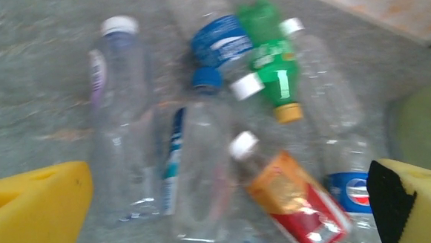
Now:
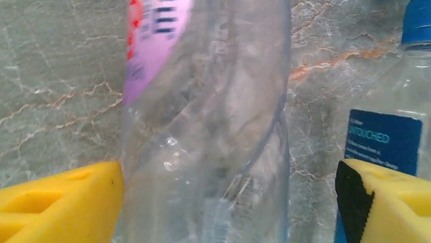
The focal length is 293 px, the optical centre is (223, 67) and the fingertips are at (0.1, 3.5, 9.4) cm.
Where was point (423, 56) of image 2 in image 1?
[201, 90]
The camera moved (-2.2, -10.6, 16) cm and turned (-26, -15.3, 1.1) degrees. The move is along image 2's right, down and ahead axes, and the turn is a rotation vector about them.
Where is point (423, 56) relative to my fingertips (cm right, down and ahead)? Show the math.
Same point in image 1: (201, 90)
Lens distortion: small
With the camera's turn undone = (201, 90) rotated by (26, 15.3, -1.1) degrees = (282, -51)
Disparity in x = 282 - 423 = -141 px
Pixels from centre = 282 - 223 = 59 px
Depth = (focal length * move right - pixels from centre * move ahead) / disparity = (293 * (-2.2) - 59 * 16) / (-141) = (-644.6 - 944) / (-141) = -1588.6 / (-141) = 11.3 cm
Right of the camera = (x - centre x) * depth / focal length = (423 - 223) * 11.3 / 293 = 7.7 cm
Down from the camera = (y - centre y) * depth / focal length = (56 - 67) * 11.3 / 293 = -0.4 cm
From the fingertips = (right, down, depth) - fingertips = (7.7, -0.4, 11.3) - (0.1, 3.5, 9.4) = (7.6, -3.9, 1.9) cm
If I closed now, would that point be between the fingertips? no
